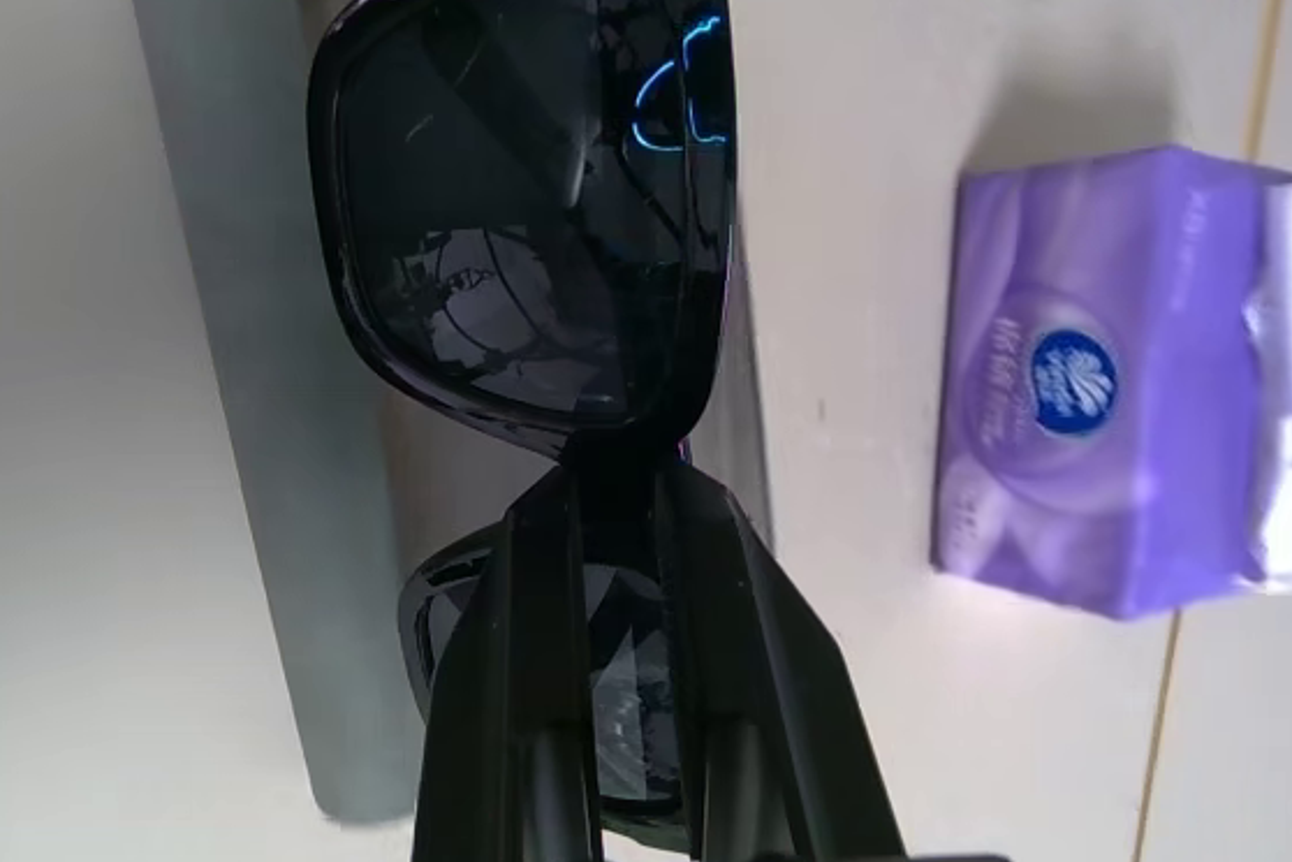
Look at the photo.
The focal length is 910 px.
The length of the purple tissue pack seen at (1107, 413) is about 11.2 centimeters.
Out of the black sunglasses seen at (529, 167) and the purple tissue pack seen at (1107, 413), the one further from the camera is the purple tissue pack.
